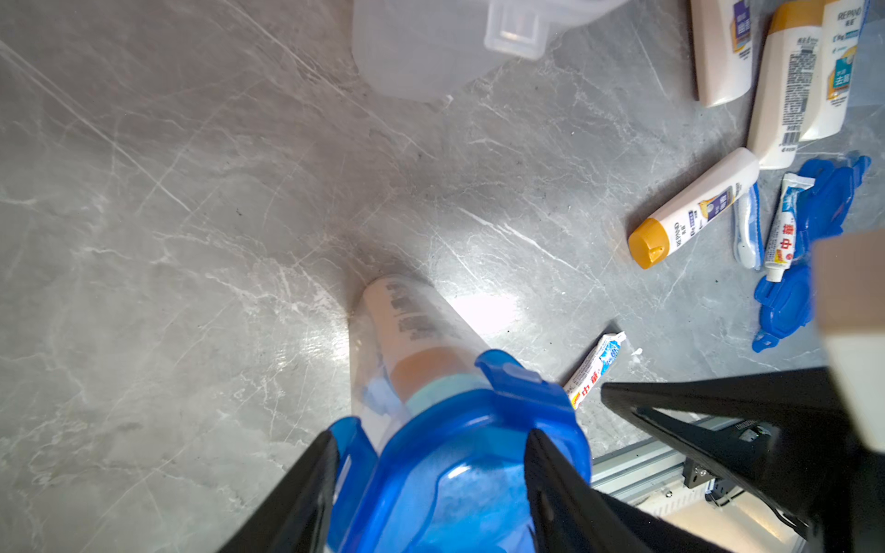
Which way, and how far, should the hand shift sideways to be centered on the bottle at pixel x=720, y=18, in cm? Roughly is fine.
20 centimetres to the right, approximately.
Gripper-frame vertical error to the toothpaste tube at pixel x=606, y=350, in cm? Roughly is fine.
Move the gripper 11 centimetres down.
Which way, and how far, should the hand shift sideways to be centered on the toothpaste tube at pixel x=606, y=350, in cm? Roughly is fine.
17 centimetres to the right, approximately.
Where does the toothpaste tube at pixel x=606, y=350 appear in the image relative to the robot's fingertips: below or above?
The toothpaste tube at pixel x=606, y=350 appears above the robot's fingertips in the image.
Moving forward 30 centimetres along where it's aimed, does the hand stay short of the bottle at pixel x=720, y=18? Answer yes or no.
No.
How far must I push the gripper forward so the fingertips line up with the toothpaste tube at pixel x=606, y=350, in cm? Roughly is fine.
17 centimetres from the fingertips.
